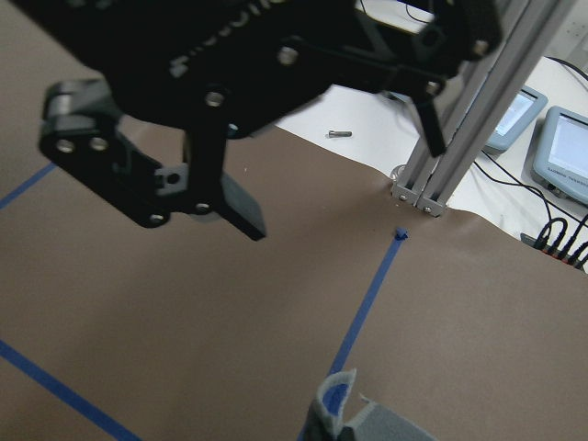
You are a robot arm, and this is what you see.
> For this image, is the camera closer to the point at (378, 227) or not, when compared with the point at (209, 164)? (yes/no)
no
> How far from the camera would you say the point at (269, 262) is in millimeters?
The point at (269, 262) sits about 464 millimetres away.
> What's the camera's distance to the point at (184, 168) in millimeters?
I'd estimate 170 millimetres.
